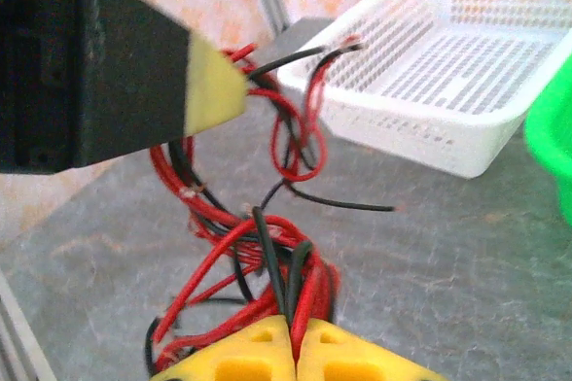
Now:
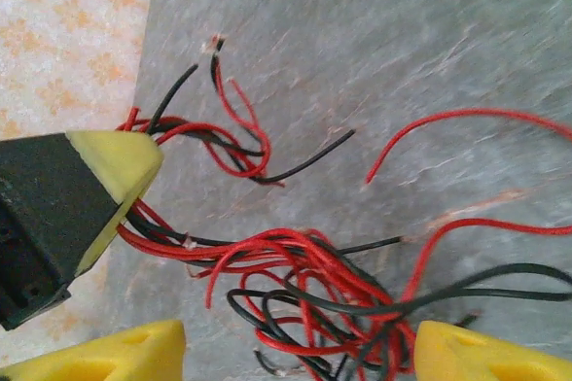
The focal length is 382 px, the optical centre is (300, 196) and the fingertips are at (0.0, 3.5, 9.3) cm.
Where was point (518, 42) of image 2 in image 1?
[476, 307]
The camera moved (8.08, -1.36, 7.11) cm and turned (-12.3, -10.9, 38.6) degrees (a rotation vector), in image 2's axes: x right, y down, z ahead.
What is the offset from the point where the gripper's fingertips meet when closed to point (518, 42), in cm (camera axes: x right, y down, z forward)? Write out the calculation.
Match in image 1: (476, 307)
Lens distortion: small
With the camera's turn undone = (476, 307) rotated by (12.3, 10.9, -38.6) degrees = (576, 62)
Parallax in x = 576 - 518 = 58 px
Pixels from centre = 576 - 300 = 276 px
Depth = (focal length × move right - pixels from centre × move ahead) / parallax = (382 × 8.08 - 276 × 7.11) / 58 = (3086.56 - 1962.36) / 58 = 1124.2 / 58 = 19.4 cm
Right of the camera ≈ 11.2 cm
Down from the camera ≈ -8.0 cm
From the fingertips = (right, down, depth) - fingertips = (11.2, -8.0, 19.4) - (0.0, 3.5, 9.3) = (11.2, -11.5, 10.1) cm
Between the fingers? no
